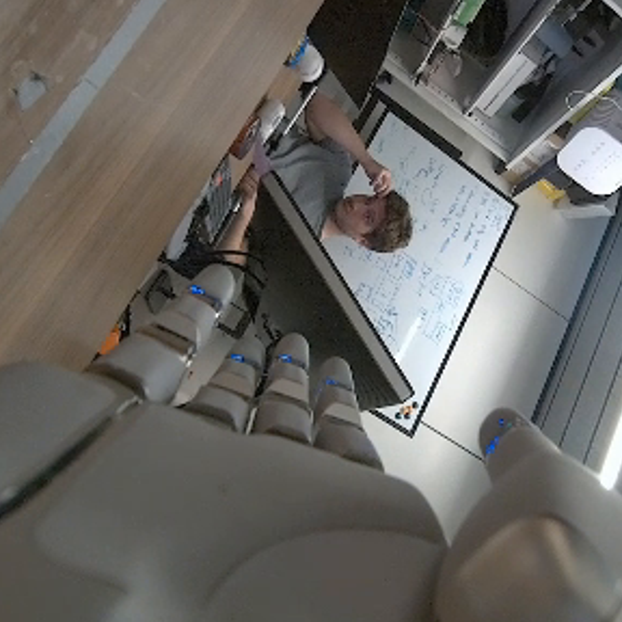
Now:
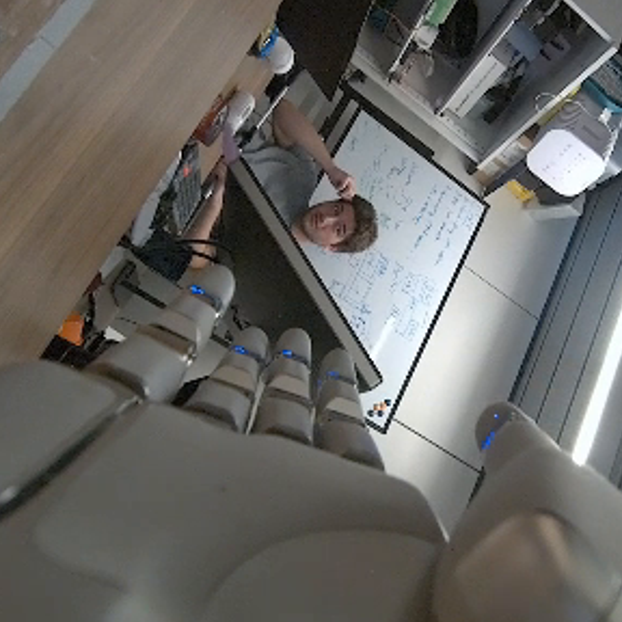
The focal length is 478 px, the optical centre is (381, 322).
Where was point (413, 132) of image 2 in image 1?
[441, 133]
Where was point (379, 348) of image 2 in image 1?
[405, 351]
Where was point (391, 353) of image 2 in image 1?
[418, 355]
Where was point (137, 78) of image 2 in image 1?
[175, 107]
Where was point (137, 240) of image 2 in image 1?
[172, 254]
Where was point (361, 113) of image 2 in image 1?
[389, 114]
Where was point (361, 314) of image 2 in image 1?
[388, 316]
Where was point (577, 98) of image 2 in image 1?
[611, 95]
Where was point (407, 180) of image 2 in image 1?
[434, 181]
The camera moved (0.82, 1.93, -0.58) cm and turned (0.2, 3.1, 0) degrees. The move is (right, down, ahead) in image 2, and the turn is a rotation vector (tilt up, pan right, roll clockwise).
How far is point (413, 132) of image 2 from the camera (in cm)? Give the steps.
In image 1: (441, 133)
Lens distortion: small, but non-square pixels can throw off triangulation
Estimated depth ~ 244.6 cm
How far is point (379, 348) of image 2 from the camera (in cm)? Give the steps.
In image 1: (405, 351)
Lens distortion: small
With the camera's turn undone = (405, 351) rotated by (-0.2, -3.1, 0) degrees = (379, 353)
Disparity in y = 353 - 348 = 5 px, too small to triangulate
Estimated depth ~ 218.6 cm
